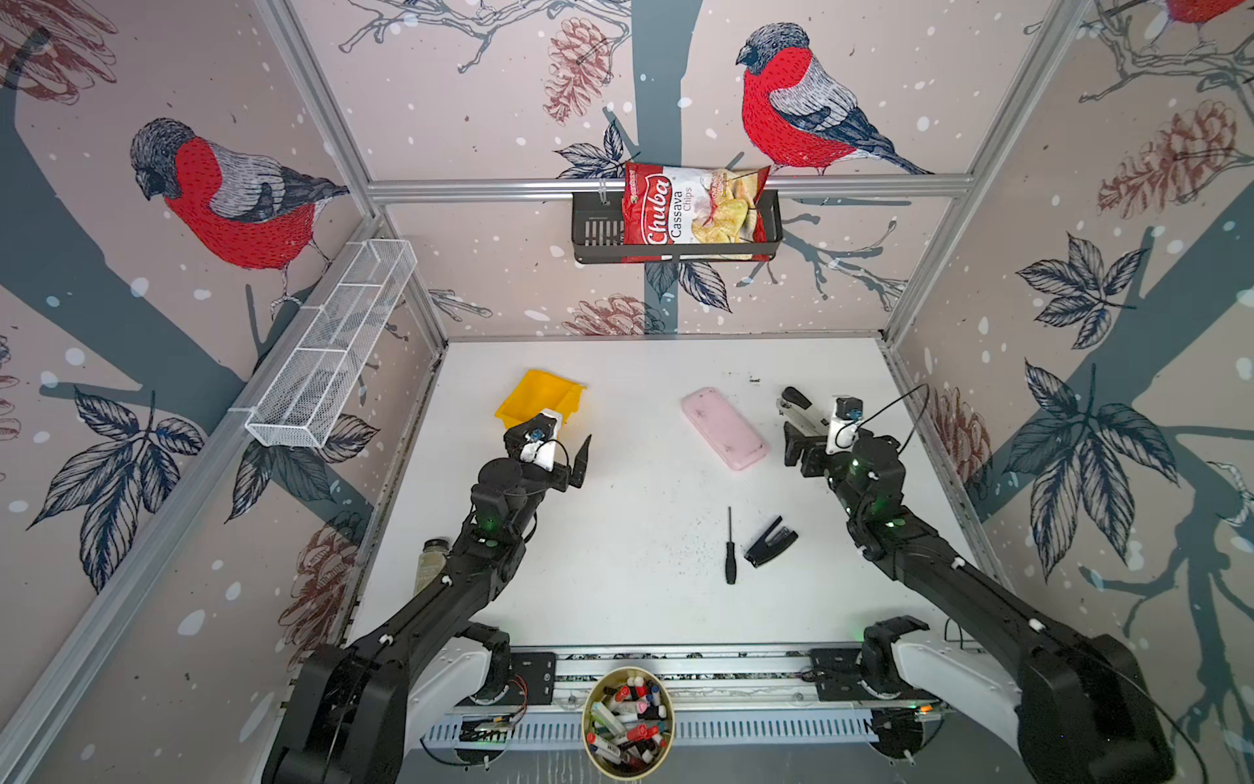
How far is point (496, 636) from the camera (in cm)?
66.4
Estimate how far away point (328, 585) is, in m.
0.845
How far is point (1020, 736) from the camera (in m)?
0.440
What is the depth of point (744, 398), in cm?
112.1
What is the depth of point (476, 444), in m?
1.035
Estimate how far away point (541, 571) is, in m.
0.857
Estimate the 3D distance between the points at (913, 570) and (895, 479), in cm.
11.0
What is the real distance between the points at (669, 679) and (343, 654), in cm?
51.1
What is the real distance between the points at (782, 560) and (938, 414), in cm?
54.6
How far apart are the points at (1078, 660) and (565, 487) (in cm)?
62.0
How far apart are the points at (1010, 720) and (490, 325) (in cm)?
118.9
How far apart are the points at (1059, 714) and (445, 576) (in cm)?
60.1
